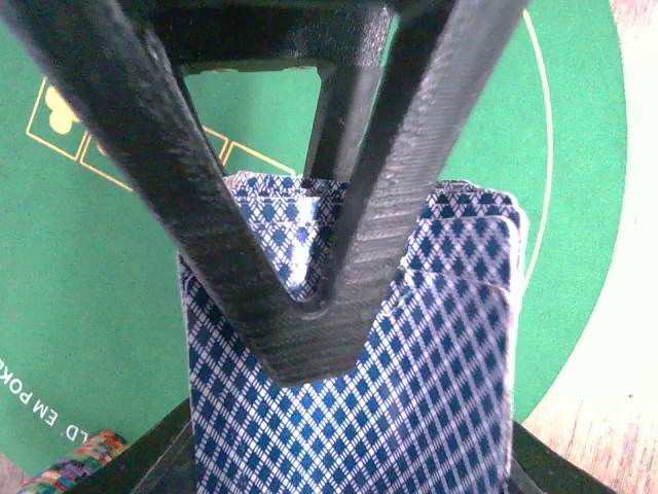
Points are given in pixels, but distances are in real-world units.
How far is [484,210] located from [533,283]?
0.559 feet

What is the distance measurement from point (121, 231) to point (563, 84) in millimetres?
266

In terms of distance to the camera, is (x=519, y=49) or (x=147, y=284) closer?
(x=519, y=49)

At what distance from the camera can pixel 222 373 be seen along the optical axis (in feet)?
0.220

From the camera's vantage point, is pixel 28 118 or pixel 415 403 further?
pixel 28 118

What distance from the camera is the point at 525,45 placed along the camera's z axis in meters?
0.204

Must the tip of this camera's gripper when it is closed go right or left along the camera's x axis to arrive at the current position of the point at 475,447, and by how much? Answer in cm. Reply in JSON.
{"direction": "right", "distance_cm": 2.1}

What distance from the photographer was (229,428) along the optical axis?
0.221ft

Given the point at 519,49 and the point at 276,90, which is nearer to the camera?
the point at 519,49

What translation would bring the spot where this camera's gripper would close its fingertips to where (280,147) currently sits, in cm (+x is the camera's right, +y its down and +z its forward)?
(-3.1, -9.4, 13.6)

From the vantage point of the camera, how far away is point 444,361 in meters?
0.063

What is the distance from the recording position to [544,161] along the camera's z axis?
8.10 inches

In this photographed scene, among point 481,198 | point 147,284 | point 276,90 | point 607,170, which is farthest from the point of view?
point 147,284

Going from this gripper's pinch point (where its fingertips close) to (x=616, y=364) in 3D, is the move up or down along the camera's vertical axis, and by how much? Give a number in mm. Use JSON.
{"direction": "down", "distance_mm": 25}

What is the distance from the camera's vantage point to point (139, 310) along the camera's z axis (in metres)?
0.256

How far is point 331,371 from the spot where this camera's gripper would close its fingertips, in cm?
3.1

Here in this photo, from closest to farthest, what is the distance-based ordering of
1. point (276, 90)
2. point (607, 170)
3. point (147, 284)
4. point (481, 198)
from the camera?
point (481, 198)
point (607, 170)
point (276, 90)
point (147, 284)

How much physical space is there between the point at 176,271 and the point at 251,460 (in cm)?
20.1

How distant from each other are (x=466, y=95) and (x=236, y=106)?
202 mm

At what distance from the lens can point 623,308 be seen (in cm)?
20.6

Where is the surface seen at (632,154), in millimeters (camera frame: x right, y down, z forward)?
(151, -48, 200)

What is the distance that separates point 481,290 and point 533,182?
173 mm

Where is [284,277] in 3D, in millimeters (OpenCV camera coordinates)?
(-8, 4, 68)

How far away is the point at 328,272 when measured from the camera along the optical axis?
0.220 feet

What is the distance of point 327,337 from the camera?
67 mm

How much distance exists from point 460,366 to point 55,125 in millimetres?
297

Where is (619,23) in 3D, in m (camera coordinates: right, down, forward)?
(0.142, -0.113, 0.198)
